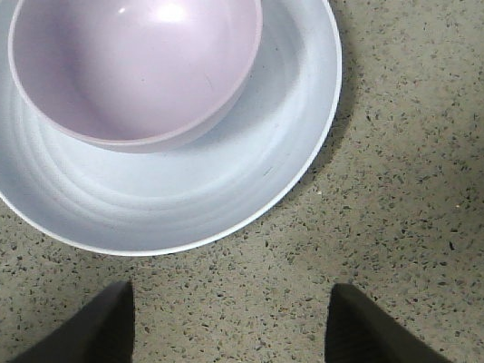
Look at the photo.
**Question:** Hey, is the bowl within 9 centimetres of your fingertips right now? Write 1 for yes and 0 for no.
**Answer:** 0

